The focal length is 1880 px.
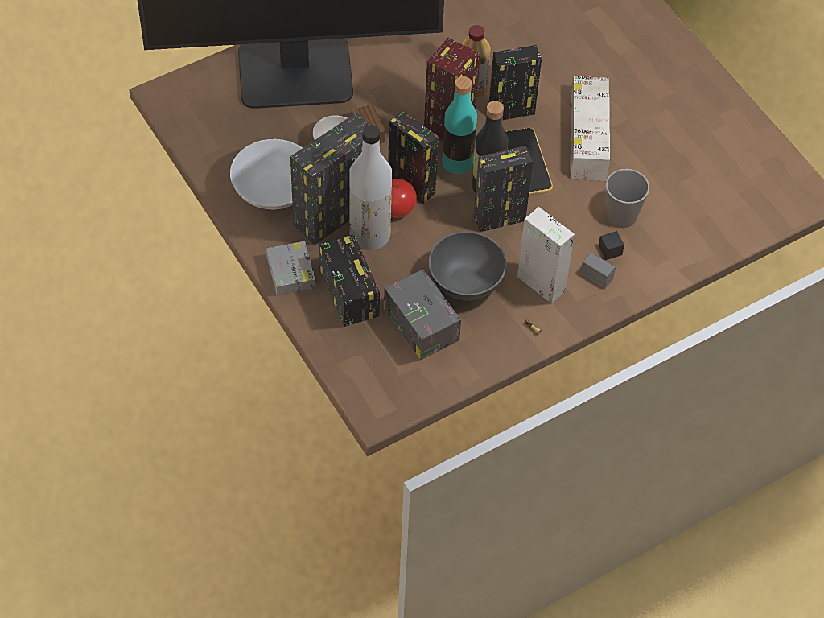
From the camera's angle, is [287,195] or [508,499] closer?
[508,499]

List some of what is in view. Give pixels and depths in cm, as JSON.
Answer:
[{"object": "block", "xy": [597, 270], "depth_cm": 342.7}]

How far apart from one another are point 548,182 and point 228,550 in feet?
3.437

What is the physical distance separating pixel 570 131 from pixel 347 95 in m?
0.443

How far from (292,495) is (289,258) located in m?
0.754

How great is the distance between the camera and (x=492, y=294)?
3441 millimetres

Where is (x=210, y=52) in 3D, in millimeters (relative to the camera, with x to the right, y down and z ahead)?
(-504, -641, 4699)

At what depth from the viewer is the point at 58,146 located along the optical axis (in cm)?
452.1

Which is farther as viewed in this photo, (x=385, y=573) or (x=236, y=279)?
(x=236, y=279)

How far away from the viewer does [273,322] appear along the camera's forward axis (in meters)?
4.256

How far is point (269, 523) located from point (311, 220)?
825mm

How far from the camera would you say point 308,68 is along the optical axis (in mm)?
3719

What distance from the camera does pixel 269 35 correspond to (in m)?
3.620

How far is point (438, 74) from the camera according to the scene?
11.436 ft

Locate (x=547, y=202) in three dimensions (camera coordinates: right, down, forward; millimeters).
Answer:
(257, -202, 3562)

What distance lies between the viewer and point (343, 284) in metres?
3.350

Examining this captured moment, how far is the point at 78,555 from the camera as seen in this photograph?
154.32 inches

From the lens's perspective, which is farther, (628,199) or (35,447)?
(35,447)
